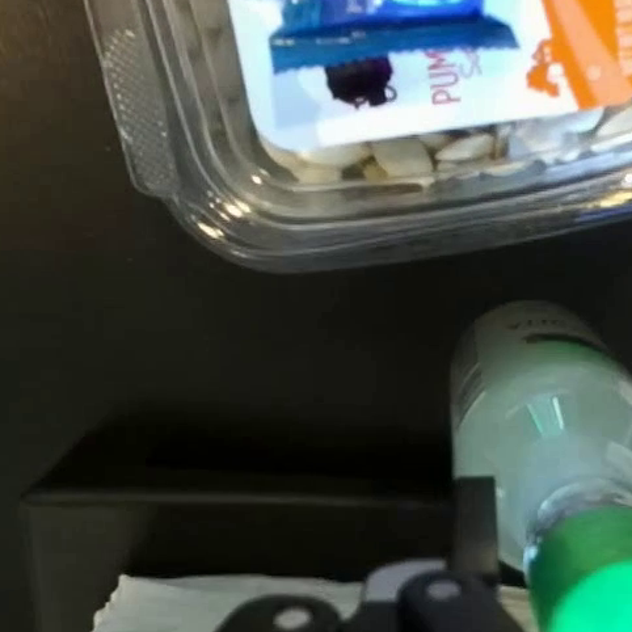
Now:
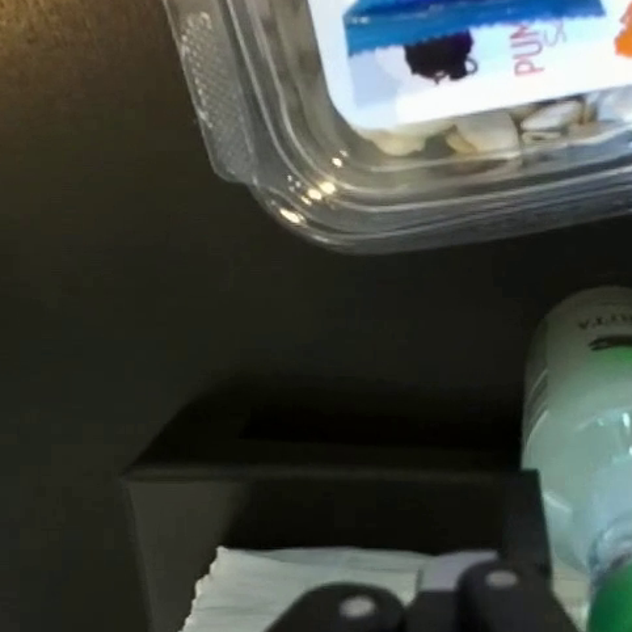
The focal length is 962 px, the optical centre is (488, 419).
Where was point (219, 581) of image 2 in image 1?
[121, 608]
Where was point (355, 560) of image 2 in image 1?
[265, 587]
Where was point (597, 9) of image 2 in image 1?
[511, 44]
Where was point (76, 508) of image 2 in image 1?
out of view
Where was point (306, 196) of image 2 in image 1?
[225, 212]
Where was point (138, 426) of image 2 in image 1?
[37, 456]
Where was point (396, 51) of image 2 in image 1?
[319, 74]
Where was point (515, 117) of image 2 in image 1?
[430, 148]
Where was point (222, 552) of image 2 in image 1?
[124, 580]
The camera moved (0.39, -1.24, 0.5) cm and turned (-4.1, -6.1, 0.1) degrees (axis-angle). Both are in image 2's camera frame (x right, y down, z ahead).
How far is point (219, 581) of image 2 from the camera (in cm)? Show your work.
Match in image 1: (121, 608)
Lens distortion: small
Without the rotation = (121, 608) rotated by (4.1, 6.1, -0.1) degrees = (238, 533)
Disparity in y = 533 - 581 = -48 px
Pixels from centre = 533 - 419 = 114 px
Depth = (focal length · move down - pixels from centre · move ahead) / disparity = (962 · (-1.24) - 114 · 0.5) / (-48) = (-1192.88 - 57) / (-48) = -1249.88 / (-48) = 26.0 cm
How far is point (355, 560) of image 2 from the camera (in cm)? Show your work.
Match in image 1: (265, 587)
Lens distortion: small
Without the rotation = (265, 587) rotated by (4.1, 6.1, -0.1) degrees = (373, 515)
Disparity in y = 515 - 560 = -45 px
Pixels from centre = 515 - 419 = 96 px
Depth = (focal length · move down - pixels from centre · move ahead) / disparity = (962 · (-1.24) - 96 · 0.5) / (-45) = (-1192.88 - 48) / (-45) = -1240.88 / (-45) = 27.6 cm
